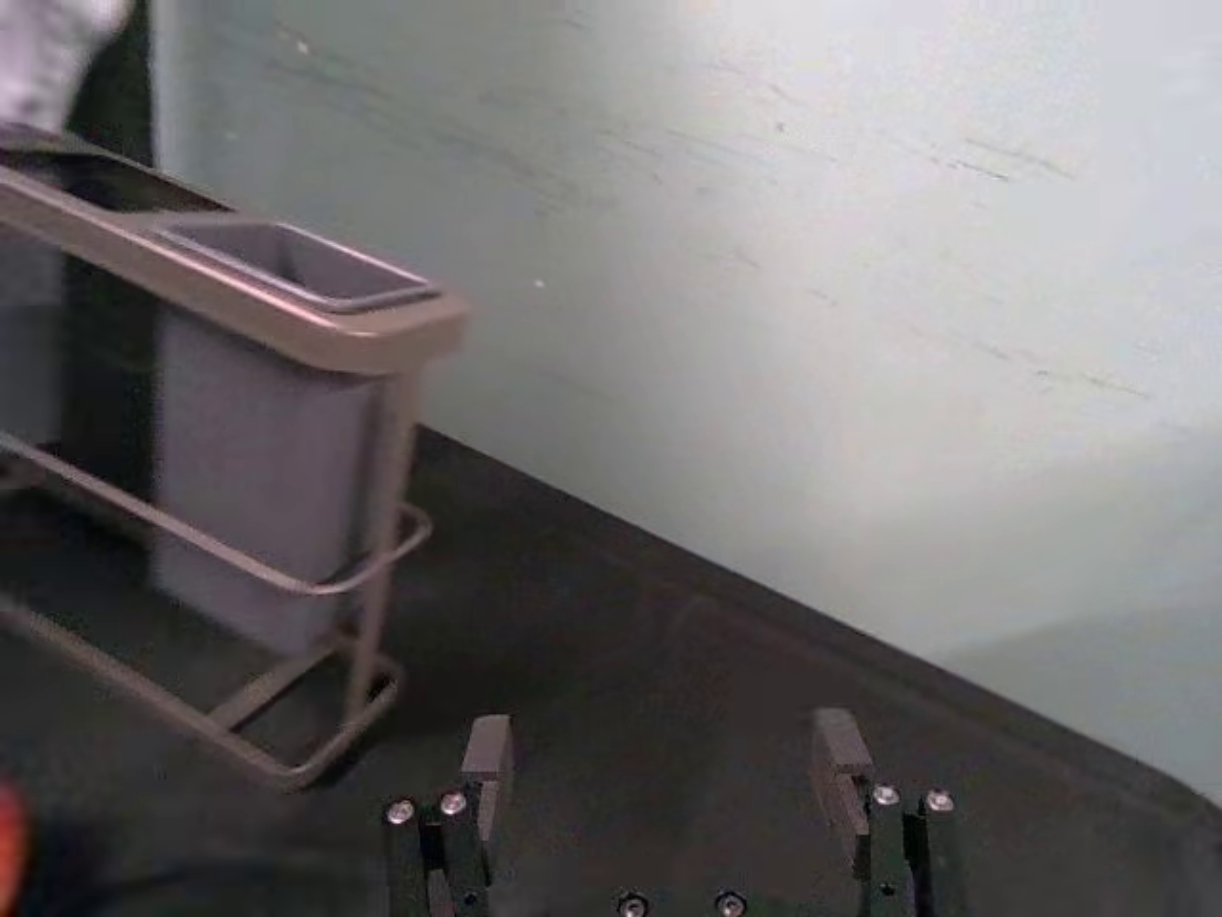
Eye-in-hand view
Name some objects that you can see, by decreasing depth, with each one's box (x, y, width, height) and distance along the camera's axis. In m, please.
gray plastic bin: [153, 218, 279, 435]; 0.212 m
brown metal rack: [0, 126, 466, 663]; 0.185 m

